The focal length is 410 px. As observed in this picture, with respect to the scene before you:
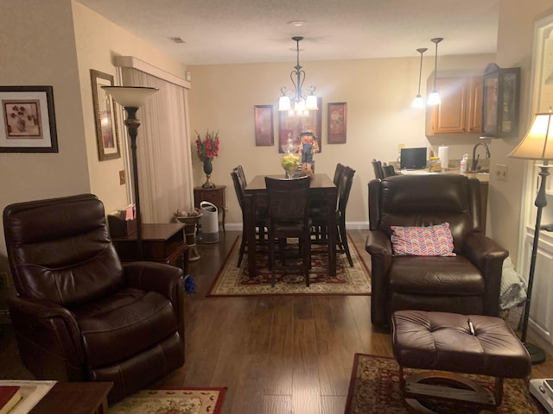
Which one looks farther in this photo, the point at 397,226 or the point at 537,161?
the point at 397,226

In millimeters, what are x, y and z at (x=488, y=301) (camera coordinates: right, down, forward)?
(1417, 632, 2734)

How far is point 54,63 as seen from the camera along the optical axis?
3023 millimetres

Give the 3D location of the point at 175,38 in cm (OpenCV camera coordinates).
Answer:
(-106, -179, 433)

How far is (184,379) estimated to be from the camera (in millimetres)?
2477

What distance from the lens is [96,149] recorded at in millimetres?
3283

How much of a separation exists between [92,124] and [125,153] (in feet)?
2.03

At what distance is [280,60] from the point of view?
586cm

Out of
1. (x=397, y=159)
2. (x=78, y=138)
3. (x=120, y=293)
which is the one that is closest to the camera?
(x=120, y=293)

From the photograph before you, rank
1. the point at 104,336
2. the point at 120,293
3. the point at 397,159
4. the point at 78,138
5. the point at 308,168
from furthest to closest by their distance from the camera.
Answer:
the point at 397,159, the point at 308,168, the point at 78,138, the point at 120,293, the point at 104,336

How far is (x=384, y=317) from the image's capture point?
117 inches

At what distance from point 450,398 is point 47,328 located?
2058 millimetres

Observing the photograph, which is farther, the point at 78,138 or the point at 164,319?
the point at 78,138

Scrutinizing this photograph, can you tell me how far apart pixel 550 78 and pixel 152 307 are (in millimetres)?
2938

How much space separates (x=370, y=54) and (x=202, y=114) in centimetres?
254

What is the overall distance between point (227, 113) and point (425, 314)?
458 cm

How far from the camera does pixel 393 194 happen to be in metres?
3.42

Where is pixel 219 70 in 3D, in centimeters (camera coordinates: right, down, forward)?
(-83, -202, 603)

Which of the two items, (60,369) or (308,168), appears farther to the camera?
(308,168)

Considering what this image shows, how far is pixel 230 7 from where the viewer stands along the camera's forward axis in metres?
3.29

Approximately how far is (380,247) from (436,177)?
0.94 metres

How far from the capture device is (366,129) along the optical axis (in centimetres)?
604

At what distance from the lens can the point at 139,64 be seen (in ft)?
12.5
